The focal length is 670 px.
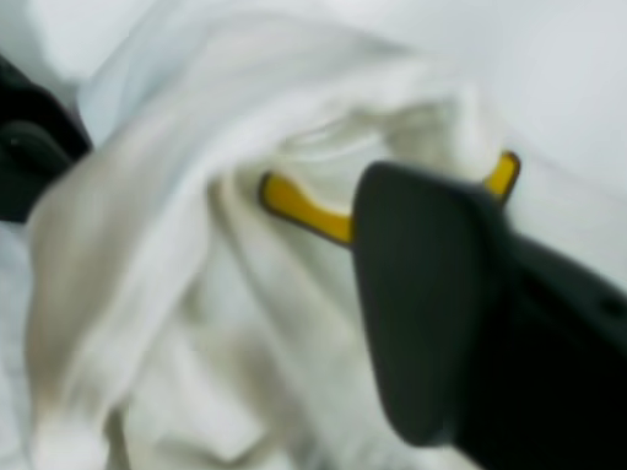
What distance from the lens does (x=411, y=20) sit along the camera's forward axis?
1.025ft

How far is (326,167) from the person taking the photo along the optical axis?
278mm

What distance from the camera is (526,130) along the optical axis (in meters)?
0.31

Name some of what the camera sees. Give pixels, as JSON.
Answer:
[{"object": "yellow graphic", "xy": [313, 217]}]

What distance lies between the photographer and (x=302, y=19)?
297 millimetres

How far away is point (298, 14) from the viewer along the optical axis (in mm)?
299

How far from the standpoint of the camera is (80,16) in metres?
0.29

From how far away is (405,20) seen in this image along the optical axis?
12.28 inches
